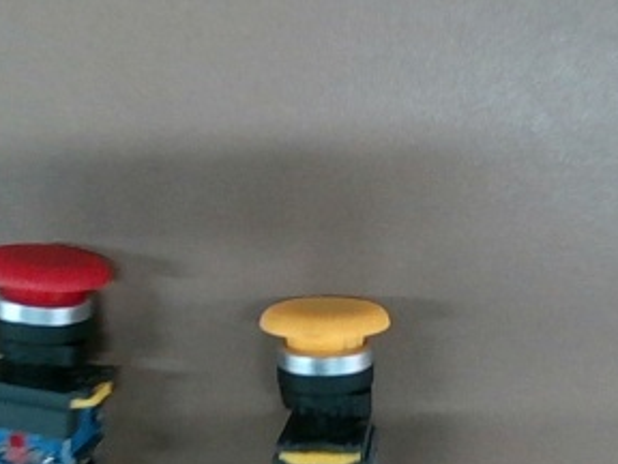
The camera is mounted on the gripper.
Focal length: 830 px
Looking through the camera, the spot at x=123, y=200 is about 27.6cm away.
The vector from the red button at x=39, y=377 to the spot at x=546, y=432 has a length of 16.4cm.
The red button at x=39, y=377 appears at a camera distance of 26.4cm.
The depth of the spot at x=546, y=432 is 26.8cm.
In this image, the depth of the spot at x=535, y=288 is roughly 26.4cm.
